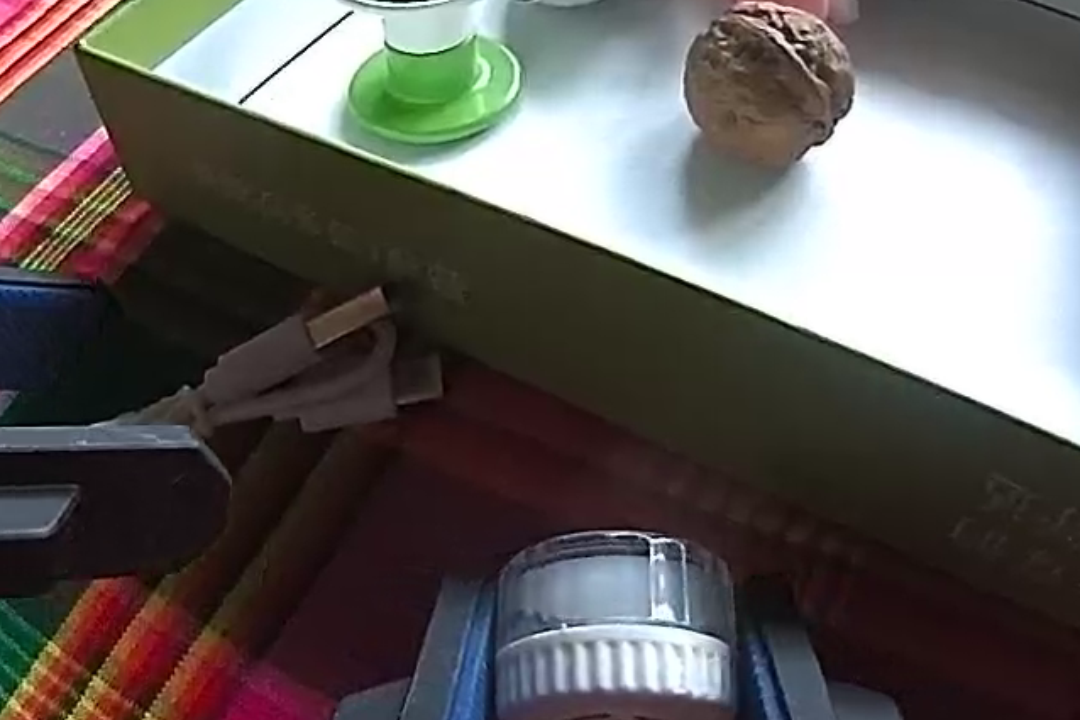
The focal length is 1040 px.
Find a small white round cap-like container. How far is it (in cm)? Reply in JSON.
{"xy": [615, 631], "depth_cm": 10.3}
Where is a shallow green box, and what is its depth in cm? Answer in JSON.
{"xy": [992, 424], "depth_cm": 10.6}
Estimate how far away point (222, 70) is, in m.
0.186
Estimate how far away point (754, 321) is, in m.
0.115
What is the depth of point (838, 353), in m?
0.111
